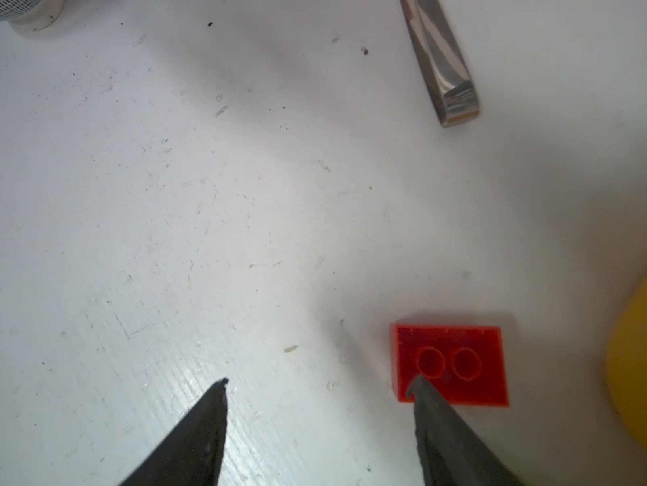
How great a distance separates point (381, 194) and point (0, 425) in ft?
0.86

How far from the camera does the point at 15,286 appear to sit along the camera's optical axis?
7.13 inches

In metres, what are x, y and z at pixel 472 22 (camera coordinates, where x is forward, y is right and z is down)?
(0.188, 0.103, -0.143)

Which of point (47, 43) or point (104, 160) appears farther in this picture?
point (47, 43)

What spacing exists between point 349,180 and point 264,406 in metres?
0.13

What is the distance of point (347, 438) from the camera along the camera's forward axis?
145 millimetres

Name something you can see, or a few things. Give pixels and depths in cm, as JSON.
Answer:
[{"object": "loose red brick", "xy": [464, 358], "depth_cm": 13.0}]

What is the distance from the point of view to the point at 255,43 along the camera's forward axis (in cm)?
20.2

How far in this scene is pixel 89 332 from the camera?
6.69 inches

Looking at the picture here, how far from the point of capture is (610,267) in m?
0.15

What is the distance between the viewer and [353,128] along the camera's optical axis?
180mm

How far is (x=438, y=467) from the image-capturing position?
80 mm

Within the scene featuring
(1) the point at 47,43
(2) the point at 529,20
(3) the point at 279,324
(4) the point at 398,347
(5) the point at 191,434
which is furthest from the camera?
(1) the point at 47,43

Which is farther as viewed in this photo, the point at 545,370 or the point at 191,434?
the point at 545,370

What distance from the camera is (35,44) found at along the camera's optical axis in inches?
8.79

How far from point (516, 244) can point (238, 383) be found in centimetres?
17.4

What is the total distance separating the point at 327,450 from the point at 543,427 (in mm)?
108

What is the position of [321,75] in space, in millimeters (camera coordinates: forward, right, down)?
(190, -2, -110)
